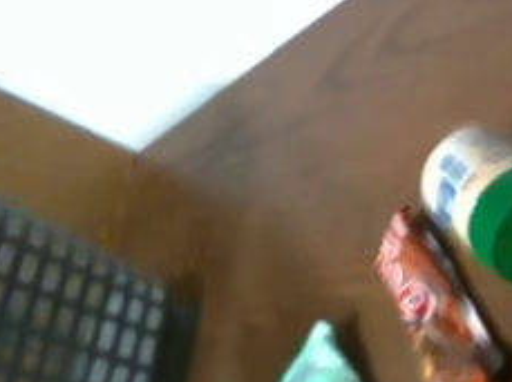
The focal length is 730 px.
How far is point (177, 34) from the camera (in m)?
0.857
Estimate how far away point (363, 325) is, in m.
0.532
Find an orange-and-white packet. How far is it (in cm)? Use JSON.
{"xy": [459, 356], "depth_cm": 41.0}
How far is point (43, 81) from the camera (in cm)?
99.9
